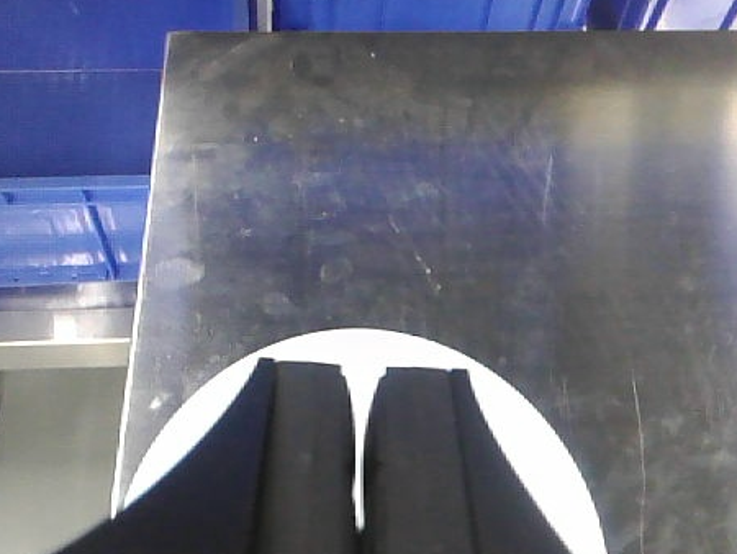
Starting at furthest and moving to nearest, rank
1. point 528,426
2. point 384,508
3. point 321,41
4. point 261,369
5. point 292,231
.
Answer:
point 321,41, point 292,231, point 528,426, point 261,369, point 384,508

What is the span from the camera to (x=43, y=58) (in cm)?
98.4

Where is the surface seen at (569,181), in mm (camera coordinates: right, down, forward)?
(106, -51, 431)

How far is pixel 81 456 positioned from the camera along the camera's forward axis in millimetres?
1184

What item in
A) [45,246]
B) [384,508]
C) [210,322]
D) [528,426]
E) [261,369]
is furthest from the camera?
[45,246]

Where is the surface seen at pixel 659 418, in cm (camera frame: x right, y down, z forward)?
(12.5, 6.1, 35.9)

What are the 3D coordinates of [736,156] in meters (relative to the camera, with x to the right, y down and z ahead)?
(0.200, -0.066, 0.448)

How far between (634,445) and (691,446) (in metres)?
0.024

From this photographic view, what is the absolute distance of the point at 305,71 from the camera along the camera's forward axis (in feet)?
1.529

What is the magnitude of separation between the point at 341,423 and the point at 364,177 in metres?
0.335

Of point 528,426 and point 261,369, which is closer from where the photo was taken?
point 261,369

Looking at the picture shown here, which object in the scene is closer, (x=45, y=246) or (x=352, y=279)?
(x=352, y=279)

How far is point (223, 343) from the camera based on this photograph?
37.3cm

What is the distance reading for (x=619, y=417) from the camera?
0.359 metres

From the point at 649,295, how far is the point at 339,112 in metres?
0.191

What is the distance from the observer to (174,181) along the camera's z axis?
16.49 inches

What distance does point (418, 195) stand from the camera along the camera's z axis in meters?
0.426

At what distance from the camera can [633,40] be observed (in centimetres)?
49.3

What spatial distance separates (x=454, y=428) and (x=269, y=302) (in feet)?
0.954

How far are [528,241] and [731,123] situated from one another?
14.9cm

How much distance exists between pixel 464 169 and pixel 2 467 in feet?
3.246

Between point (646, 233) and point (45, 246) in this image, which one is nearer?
point (646, 233)

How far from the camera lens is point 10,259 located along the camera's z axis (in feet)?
2.620
